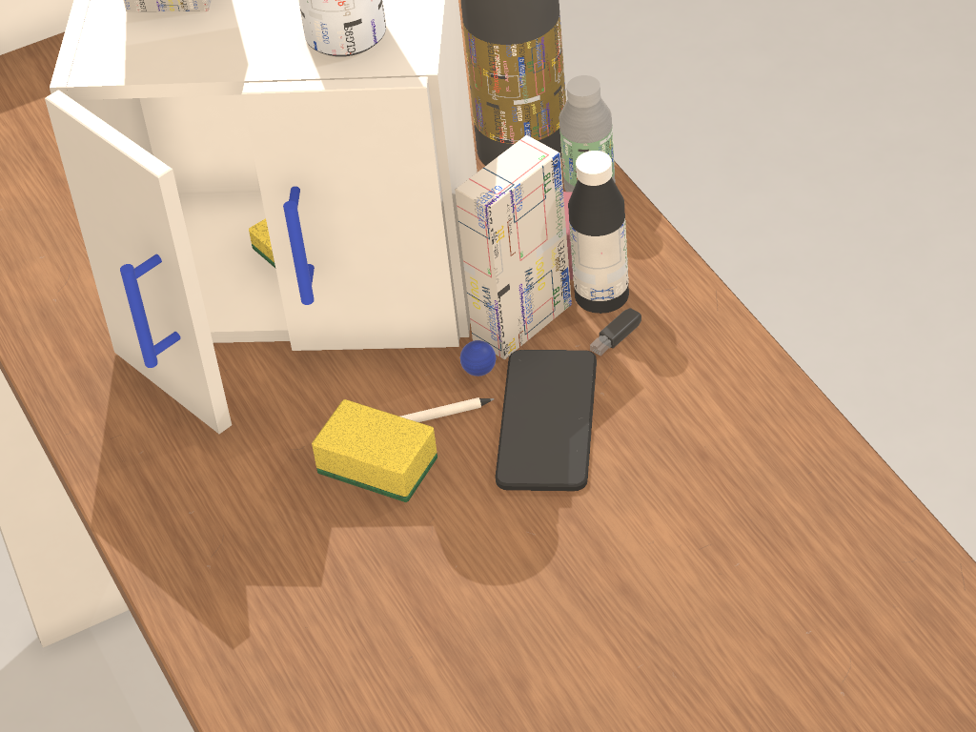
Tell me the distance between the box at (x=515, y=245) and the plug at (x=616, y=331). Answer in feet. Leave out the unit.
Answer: 0.4
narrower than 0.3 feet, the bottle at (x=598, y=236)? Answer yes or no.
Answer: Yes
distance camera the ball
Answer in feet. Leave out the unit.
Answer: 6.5
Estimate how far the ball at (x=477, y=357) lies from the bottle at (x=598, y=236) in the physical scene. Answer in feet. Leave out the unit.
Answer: 0.5
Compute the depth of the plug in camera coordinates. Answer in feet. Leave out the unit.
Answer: 6.6
